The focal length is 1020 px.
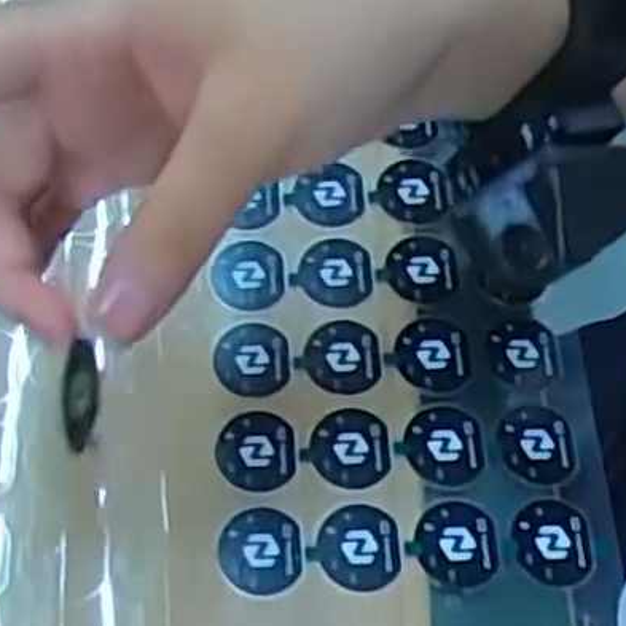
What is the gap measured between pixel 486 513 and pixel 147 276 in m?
0.142

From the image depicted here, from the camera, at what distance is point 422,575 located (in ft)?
0.932

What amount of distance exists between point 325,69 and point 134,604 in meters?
0.154

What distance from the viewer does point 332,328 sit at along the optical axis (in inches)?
12.43

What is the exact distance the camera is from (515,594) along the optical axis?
285 mm

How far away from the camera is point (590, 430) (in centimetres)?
31.4

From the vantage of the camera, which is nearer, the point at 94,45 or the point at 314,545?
the point at 94,45

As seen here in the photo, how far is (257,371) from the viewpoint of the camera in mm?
307

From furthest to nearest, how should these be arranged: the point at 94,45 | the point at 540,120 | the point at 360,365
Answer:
the point at 360,365 → the point at 540,120 → the point at 94,45

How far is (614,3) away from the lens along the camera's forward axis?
24.7 cm

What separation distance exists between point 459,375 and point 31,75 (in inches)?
6.53

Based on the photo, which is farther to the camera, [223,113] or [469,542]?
[469,542]

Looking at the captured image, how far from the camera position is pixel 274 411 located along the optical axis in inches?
11.94

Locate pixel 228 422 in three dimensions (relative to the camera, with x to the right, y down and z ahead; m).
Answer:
(-0.025, 0.033, 0.302)

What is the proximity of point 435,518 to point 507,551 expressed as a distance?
2.2 centimetres

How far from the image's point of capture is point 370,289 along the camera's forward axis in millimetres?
324

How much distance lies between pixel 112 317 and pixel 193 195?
29 millimetres

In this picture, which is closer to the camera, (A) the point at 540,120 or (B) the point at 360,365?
(A) the point at 540,120

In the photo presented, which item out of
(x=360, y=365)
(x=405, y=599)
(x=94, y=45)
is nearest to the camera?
(x=94, y=45)

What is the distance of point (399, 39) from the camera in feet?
0.703

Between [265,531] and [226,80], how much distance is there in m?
0.139

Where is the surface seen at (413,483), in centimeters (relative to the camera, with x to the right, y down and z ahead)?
(2.9, 4.9, 29.6)

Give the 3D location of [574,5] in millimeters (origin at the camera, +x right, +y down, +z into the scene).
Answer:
(60, -70, 242)
